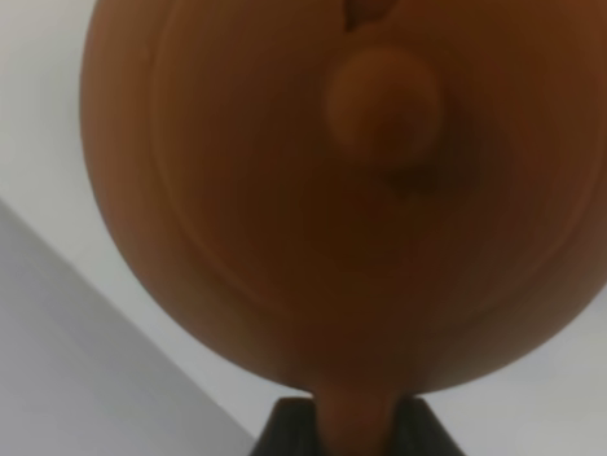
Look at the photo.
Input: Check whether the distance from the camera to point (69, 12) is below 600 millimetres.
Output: yes
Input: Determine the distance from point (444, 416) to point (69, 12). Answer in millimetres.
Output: 183 millimetres
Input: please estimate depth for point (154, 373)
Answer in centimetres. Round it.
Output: 36 centimetres
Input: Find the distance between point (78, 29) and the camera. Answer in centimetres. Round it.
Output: 24 centimetres
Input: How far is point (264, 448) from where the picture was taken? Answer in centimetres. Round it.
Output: 10 centimetres
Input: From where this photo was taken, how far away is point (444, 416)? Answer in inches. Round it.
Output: 11 inches
